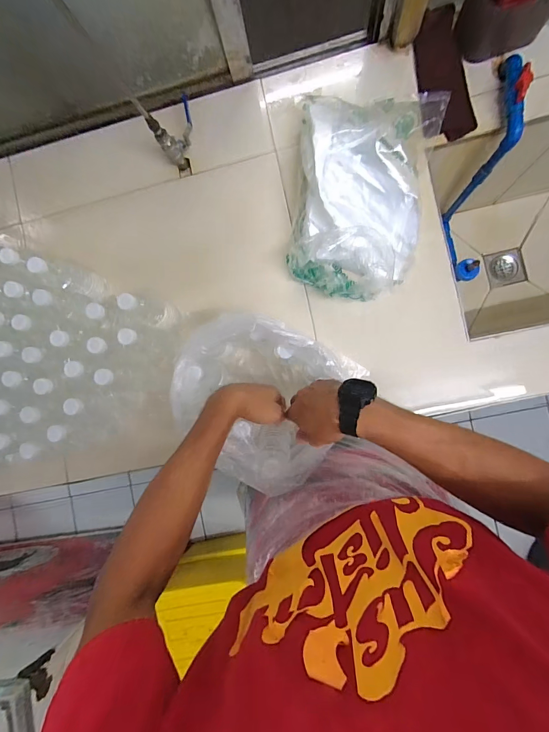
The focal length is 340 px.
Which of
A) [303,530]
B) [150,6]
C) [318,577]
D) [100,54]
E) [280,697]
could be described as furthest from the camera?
[100,54]

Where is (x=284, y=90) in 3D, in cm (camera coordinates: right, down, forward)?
(2.1, -59.1, 72.6)

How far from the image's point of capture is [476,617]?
0.212 meters

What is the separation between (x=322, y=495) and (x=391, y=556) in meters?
0.158

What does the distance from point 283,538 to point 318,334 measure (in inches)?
16.02

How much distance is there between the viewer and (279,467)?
0.527 metres

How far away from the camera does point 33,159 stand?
827 mm

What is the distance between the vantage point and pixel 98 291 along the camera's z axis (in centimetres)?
71.5

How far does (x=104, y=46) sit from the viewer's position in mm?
630

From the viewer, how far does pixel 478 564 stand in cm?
25.7

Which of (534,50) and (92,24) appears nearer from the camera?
(92,24)

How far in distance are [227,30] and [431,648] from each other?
3.018ft

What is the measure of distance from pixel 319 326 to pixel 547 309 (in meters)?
0.845

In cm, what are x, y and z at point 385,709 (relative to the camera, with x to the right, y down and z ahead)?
(6.2, 19.1, 18.9)

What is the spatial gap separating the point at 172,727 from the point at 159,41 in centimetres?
96.3

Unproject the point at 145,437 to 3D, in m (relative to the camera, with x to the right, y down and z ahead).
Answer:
(-0.310, 0.173, 0.816)

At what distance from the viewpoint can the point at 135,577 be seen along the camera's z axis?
0.329 meters

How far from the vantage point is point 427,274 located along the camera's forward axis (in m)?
0.684

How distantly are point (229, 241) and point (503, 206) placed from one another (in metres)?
0.836

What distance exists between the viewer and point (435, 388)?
78.1 cm

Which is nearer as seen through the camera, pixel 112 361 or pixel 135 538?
pixel 135 538

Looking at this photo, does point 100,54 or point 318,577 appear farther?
point 100,54

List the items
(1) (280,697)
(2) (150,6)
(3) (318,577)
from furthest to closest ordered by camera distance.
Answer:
1. (2) (150,6)
2. (3) (318,577)
3. (1) (280,697)
